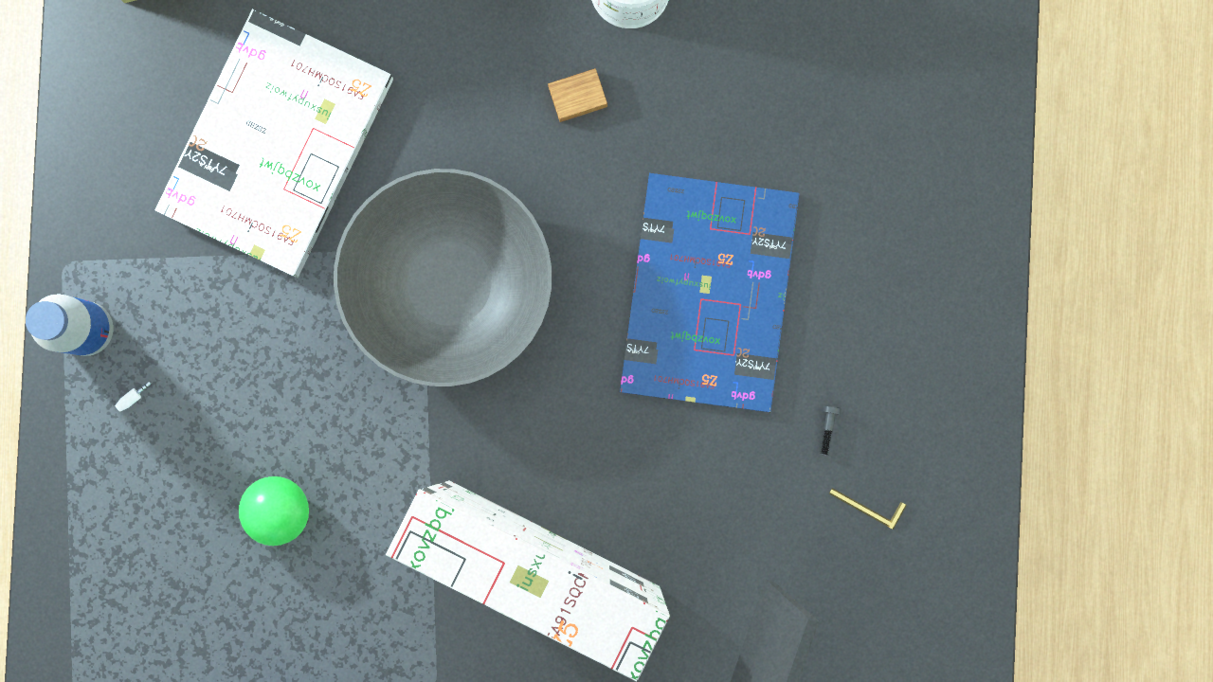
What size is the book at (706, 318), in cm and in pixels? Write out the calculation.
Actual span ≈ 18.4 cm
Opposite edges: (695, 402), (724, 183)
Span in pixels = √((724 - 695)² + (402 - 183)²) = 221 px
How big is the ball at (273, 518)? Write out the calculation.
Actual span ≈ 5.5 cm
Opposite edges: (273, 476), (273, 545)
Span in pixels = 545 - 476 = 69 px
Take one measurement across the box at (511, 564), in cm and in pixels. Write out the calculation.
Actual span ≈ 19.6 cm
Opposite edges: (407, 512), (658, 639)
Span in pixels = √((658 - 407)² + (639 - 512)²) = 281 px
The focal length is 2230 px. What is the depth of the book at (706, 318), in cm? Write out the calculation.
Distance from the camera = focal length × actual span / span in pixels = 2230 × 18.4 / 221 = 185.7 cm
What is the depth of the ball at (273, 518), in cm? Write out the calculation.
Distance from the camera = focal length × actual span / span in pixels = 2230 × 5.5 / 69 = 177.8 cm
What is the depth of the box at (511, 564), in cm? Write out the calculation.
Distance from the camera = focal length × actual span / span in pixels = 2230 × 19.6 / 281 = 155.5 cm
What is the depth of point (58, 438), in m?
1.855
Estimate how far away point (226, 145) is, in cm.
183.9
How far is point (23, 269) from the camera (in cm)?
246.4
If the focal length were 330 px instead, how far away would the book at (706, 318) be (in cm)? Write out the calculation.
Distance from the camera = focal length × actual span / span in pixels = 330 × 18.4 / 221 = 27.5 cm
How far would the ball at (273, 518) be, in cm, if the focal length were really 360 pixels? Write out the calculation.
Distance from the camera = focal length × actual span / span in pixels = 360 × 5.5 / 69 = 28.7 cm
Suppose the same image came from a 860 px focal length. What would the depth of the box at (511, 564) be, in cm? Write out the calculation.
Distance from the camera = focal length × actual span / span in pixels = 860 × 19.6 / 281 = 60.0 cm
